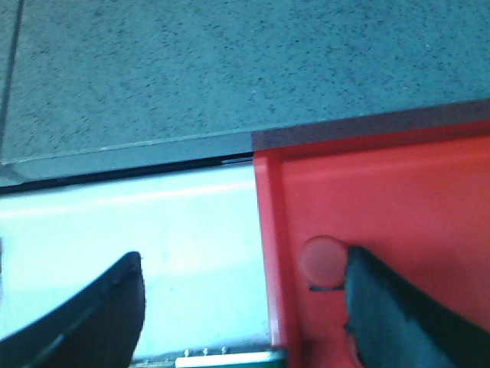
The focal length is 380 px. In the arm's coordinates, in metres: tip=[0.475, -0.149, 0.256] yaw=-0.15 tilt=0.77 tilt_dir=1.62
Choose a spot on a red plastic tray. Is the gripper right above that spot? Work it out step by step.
Red plastic tray: pixel (406, 195)
Going straight down, the gripper lands at: (302, 311)
Error right in the image ≈ 0.101 m
Error up in the image ≈ 0.096 m
Image right, in the arm's axes = (cos(yaw), sin(yaw)) = (cos(-0.15), sin(-0.15)) = (0.989, -0.149)
Image up, in the arm's axes = (-sin(yaw), cos(yaw)) = (0.149, 0.989)
Move = error right × image right + error up × image up = 0.101 × (0.989, -0.149) + 0.096 × (0.149, 0.989) = (0.114, 0.080) m
Goal = tip + move = (0.475, -0.149) + (0.114, 0.080) = (0.589, -0.069) m
Distance to move = √(0.114² + 0.080²) = 0.139 m
Lined up (within 0.02 m)? 0.139 ≥ 0.02, so no
